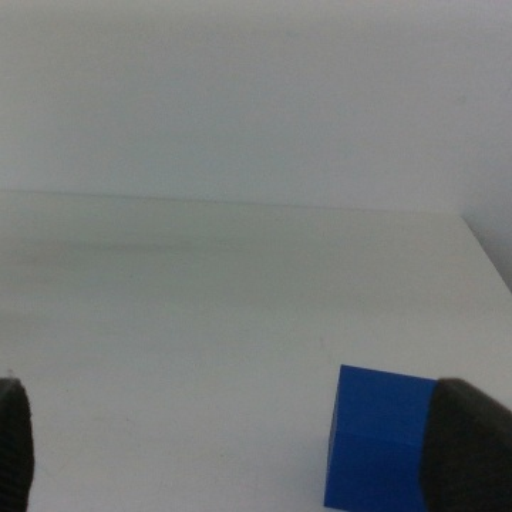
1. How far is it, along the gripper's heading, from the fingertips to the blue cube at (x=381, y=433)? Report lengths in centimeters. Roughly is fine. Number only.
14
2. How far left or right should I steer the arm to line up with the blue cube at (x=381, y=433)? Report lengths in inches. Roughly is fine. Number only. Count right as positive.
3
